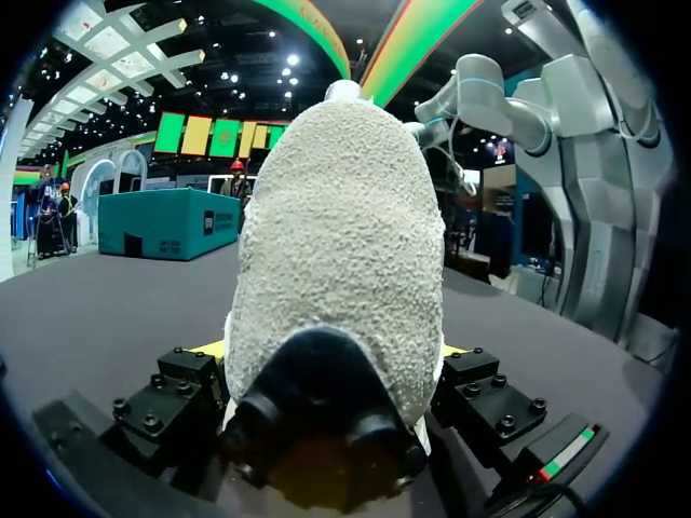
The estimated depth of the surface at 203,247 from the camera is 44.6 cm.
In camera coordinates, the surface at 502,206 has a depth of 326.3 cm.
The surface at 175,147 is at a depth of 402.6 cm.
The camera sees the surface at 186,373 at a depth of 5.6 cm.
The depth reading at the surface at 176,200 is 34.6 cm.
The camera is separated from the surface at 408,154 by 6.8 cm.
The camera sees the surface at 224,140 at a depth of 445.4 cm.
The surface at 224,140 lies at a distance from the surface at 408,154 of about 587.5 cm.
